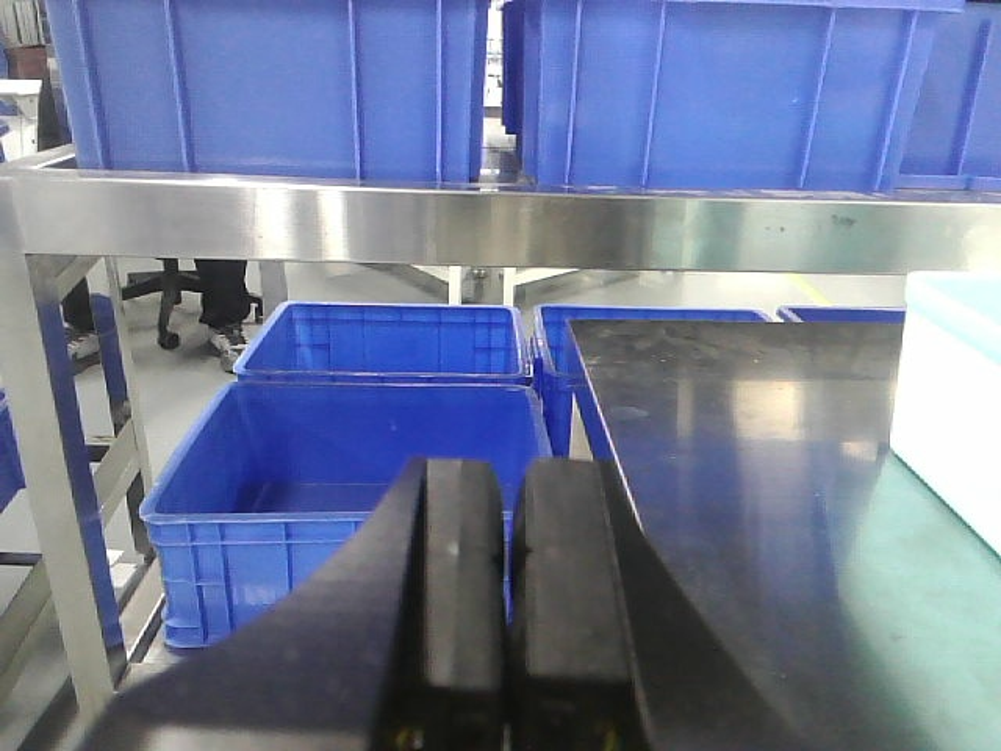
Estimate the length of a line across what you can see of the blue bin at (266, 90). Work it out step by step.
Physical size ≈ 31.8 cm
Edge pixels: (64, 90), (482, 90)
Size in pixels = 482 - 64 = 418 px
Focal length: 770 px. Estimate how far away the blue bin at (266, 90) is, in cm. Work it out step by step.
Depth = focal length · physical size / size in pixels = 770 · 31.8 / 418 = 58.6 cm
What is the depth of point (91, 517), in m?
0.704
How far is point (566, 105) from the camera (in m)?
0.616
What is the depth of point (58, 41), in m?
0.581
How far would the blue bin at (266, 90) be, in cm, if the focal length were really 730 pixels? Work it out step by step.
Depth = focal length · physical size / size in pixels = 730 · 31.8 / 418 = 55.5 cm
